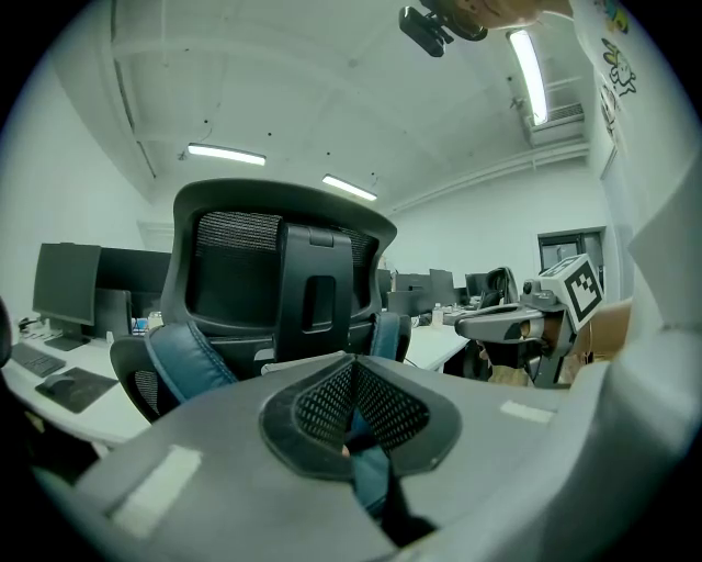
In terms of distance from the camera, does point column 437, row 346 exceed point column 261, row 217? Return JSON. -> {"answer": true}
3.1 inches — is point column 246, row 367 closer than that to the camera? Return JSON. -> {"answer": false}
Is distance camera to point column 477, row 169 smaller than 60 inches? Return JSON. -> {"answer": false}
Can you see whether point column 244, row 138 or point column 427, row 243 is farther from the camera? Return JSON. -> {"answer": "point column 427, row 243"}
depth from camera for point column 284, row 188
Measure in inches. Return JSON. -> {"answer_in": 5.0}
